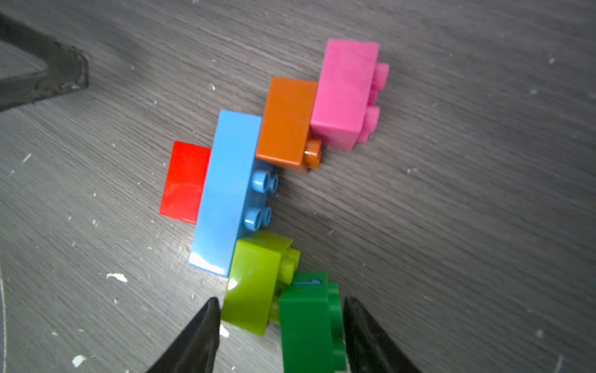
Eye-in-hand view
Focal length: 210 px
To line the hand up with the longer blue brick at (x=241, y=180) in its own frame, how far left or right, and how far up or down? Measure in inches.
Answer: Left by 0.8 inches, then up by 2.1 inches.
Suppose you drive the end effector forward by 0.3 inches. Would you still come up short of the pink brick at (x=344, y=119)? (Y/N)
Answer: Y.
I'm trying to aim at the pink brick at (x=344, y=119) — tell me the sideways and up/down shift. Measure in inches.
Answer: Right by 0.8 inches, then up by 2.9 inches.
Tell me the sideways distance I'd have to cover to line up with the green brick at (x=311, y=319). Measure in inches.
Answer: Right by 0.3 inches.
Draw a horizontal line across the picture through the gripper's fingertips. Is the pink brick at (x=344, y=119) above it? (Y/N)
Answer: Y.
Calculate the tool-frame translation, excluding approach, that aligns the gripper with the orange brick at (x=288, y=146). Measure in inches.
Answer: Left by 0.0 inches, then up by 2.5 inches.
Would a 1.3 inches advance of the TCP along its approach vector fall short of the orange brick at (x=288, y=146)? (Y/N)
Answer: N.
